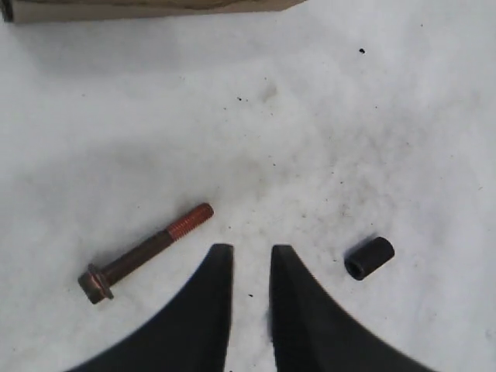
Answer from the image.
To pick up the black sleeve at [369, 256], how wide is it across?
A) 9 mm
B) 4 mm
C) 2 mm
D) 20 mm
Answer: D
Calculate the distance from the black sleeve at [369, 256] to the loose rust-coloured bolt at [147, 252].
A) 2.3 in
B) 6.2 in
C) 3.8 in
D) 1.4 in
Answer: B
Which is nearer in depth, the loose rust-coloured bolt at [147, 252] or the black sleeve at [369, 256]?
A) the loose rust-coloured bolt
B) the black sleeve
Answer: A
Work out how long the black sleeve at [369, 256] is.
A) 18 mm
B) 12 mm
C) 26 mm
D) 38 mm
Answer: D
